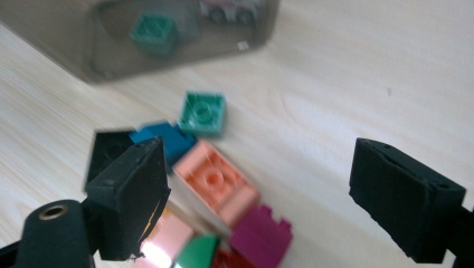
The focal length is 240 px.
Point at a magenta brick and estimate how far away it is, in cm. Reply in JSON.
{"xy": [261, 237], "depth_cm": 14.2}
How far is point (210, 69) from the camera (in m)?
0.233
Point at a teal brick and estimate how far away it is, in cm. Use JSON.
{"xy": [202, 113], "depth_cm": 19.6}
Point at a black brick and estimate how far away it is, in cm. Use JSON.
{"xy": [106, 147], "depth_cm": 18.3}
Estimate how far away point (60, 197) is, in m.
0.192
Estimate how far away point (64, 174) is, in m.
0.200
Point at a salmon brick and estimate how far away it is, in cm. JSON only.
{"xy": [216, 184], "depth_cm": 16.8}
